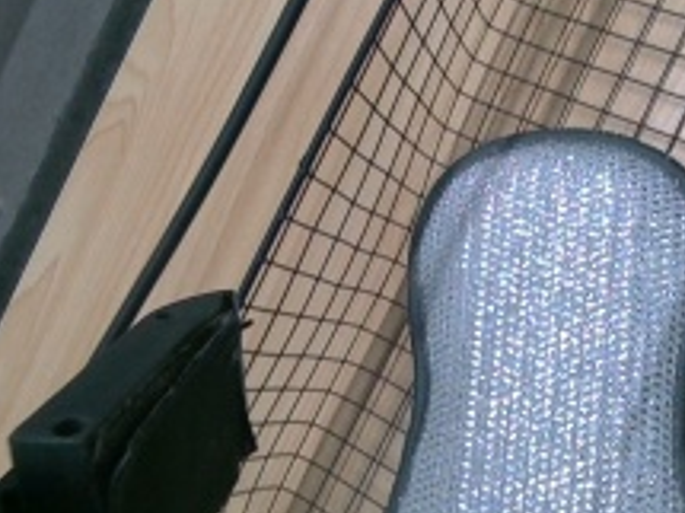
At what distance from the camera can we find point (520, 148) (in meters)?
0.220

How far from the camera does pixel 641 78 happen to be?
0.223m

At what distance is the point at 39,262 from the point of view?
35.4cm

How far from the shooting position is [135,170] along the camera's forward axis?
33.3 centimetres

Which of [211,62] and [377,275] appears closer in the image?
[377,275]

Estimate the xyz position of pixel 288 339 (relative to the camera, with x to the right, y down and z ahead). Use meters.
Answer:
(-0.020, 0.033, 0.277)

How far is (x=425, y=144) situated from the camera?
26.0cm

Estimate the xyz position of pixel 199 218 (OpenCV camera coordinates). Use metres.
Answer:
(-0.060, -0.016, 0.310)

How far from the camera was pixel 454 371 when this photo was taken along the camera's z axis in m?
0.218

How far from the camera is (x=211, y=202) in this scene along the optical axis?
0.308 meters

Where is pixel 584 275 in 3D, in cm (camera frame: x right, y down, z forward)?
(7.4, 0.6, 20.3)

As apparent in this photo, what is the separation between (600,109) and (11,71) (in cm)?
127.5

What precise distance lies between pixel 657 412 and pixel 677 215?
5.9cm

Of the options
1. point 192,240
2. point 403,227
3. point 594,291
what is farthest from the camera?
point 192,240

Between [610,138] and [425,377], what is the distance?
9.7 cm

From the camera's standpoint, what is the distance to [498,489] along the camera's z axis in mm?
203

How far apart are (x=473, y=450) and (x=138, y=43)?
0.249 m

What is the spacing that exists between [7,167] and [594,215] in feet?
4.048

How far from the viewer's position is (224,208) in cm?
30.4

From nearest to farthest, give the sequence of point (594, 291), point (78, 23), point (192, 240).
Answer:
point (594, 291), point (192, 240), point (78, 23)

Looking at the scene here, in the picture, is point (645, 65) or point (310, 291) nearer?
point (645, 65)

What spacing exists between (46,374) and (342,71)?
196 millimetres

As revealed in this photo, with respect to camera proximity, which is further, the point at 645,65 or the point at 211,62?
the point at 211,62
